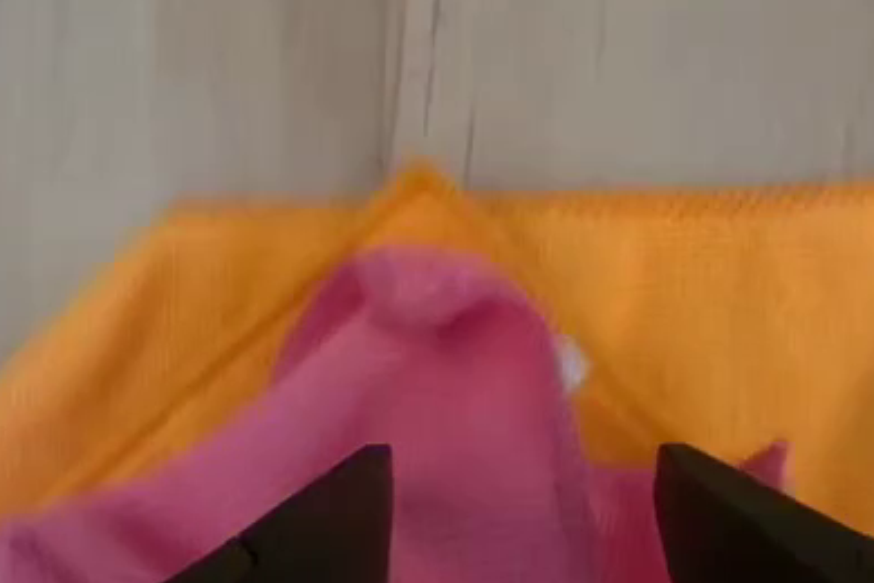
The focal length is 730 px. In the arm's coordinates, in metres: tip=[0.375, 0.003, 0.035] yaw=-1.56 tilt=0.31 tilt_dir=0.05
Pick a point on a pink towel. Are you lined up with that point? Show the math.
Pink towel: at (426, 525)
Spot straight below the gripper: (538, 466)
Gap right in the image ≈ -0.017 m
Gap up in the image ≈ -0.010 m
Image right, in the arm's axes = (cos(yaw), sin(yaw)) = (cos(-1.56), sin(-1.56)) = (0.011, -1.000)
Image up, in the arm's axes = (-sin(yaw), cos(yaw)) = (1.000, 0.011)
Move = gap right × image right + gap up × image up = -0.017 × (0.011, -1.000) + (-0.010) × (1.000, 0.011) = (-0.010, 0.017) m
Target = tip + move = (0.375, 0.003) + (-0.010, 0.017) = (0.365, 0.020) m
Length of the move = √((-0.010)² + 0.017²) = 0.01972 m
Lined up (within 0.02 m)? 0.01972 < 0.02, so yes
